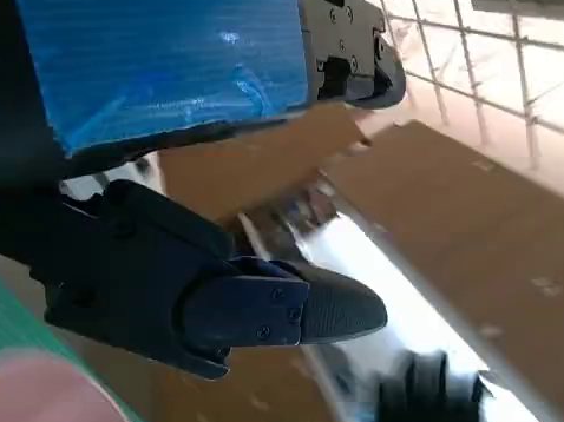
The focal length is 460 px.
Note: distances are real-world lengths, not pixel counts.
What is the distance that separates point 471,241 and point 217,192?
7.230 feet

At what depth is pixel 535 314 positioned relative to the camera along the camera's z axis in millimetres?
1893

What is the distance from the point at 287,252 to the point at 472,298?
1350 millimetres

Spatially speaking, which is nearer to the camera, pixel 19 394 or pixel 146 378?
pixel 19 394

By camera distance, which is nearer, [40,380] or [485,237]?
[40,380]

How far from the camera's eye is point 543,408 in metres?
1.623

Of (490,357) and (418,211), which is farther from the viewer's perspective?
(418,211)

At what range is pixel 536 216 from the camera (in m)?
2.295

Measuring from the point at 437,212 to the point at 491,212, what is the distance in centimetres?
30.9

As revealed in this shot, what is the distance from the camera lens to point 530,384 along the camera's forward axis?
5.586 ft

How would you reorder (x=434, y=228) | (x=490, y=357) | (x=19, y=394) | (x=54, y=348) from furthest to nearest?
1. (x=434, y=228)
2. (x=490, y=357)
3. (x=54, y=348)
4. (x=19, y=394)

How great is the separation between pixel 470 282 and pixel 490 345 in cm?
36.3

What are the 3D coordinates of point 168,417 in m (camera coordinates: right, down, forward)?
(-0.537, 0.982, 2.257)

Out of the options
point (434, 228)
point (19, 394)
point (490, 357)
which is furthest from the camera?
point (434, 228)

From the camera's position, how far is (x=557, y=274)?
1.986 metres

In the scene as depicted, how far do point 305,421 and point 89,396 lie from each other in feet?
5.813

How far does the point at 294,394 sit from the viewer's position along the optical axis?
2.058m

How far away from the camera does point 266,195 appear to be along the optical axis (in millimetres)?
3751

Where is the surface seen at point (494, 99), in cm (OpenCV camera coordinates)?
(156.4, -82.0, 326.4)

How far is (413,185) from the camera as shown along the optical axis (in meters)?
2.944

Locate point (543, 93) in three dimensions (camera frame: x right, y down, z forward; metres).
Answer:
(1.687, -0.758, 2.838)

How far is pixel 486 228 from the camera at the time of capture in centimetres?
238.8

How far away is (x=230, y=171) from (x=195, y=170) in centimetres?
34.6
